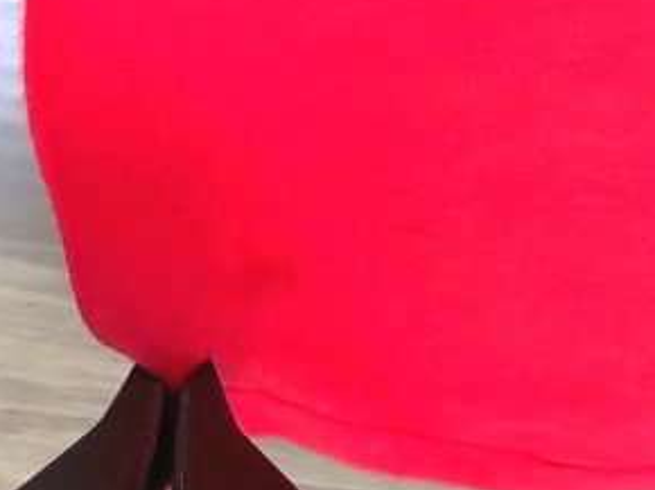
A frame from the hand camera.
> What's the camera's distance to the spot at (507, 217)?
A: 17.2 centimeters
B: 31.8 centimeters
A
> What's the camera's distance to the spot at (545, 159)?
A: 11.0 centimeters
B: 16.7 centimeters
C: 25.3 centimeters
B
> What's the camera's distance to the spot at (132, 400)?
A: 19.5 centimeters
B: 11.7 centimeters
B
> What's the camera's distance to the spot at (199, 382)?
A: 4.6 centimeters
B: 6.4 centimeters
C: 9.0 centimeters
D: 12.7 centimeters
D
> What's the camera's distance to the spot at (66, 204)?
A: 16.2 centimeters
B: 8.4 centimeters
A
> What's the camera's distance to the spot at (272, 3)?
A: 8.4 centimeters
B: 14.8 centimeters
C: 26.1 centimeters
B
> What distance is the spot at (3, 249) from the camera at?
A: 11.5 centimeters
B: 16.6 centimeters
B
